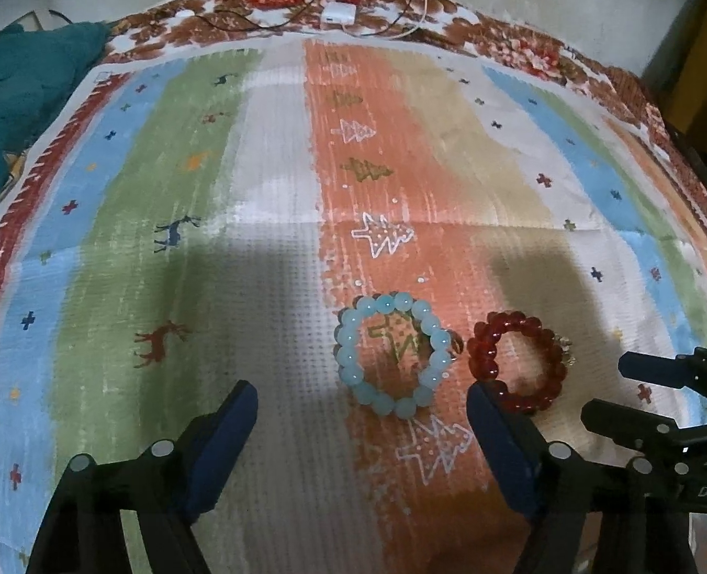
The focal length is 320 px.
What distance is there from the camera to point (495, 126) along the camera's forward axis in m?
0.336

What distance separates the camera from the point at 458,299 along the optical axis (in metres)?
0.198

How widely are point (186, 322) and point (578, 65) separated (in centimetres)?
110.0

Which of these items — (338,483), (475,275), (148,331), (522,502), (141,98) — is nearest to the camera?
(522,502)

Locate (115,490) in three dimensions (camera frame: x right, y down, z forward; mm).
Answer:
(-59, 48, 50)

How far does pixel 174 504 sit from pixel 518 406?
0.588 ft

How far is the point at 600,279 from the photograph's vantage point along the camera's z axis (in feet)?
0.748

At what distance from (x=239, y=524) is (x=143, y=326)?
0.121 m

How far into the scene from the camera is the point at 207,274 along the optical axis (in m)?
0.183

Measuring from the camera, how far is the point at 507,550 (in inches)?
4.58

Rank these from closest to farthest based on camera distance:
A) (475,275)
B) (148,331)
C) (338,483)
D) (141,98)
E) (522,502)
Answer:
(522,502) < (338,483) < (148,331) < (475,275) < (141,98)

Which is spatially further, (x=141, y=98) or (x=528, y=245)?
(x=141, y=98)

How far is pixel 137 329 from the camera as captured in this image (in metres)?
0.157

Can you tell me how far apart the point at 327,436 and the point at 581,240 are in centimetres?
27.9

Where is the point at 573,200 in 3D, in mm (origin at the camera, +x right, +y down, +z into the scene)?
(236, -97, 281)

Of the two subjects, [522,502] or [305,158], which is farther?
[305,158]

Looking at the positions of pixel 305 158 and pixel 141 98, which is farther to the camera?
pixel 141 98

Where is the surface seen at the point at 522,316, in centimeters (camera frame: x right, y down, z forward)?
(11.4, 1.9, 19.6)

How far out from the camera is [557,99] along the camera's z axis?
48.1 cm

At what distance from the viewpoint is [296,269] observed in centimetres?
19.3

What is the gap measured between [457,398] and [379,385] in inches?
1.78

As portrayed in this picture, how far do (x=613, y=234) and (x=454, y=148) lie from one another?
0.656 ft

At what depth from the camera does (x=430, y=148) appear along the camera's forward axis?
284 mm
